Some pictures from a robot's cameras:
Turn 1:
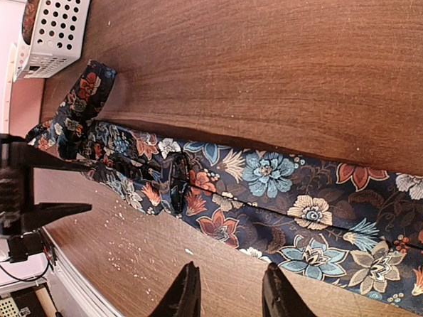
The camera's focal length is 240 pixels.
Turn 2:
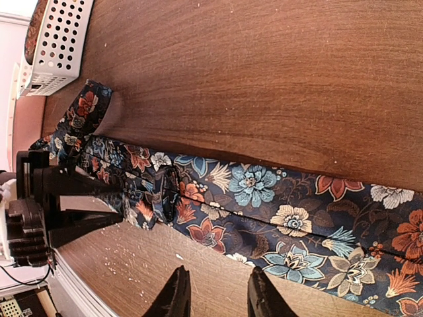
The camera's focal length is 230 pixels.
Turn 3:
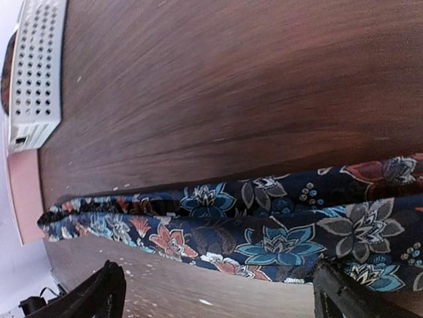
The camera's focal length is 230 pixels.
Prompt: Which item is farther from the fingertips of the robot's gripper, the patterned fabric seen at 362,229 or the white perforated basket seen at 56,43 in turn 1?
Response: The white perforated basket

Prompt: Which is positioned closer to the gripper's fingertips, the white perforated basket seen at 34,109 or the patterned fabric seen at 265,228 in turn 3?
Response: The patterned fabric

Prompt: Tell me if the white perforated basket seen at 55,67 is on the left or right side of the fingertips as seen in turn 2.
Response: Left

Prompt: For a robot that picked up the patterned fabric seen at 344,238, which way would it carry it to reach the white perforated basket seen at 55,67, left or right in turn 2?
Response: Left

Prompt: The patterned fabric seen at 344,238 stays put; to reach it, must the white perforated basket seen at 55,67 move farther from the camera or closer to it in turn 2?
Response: Closer

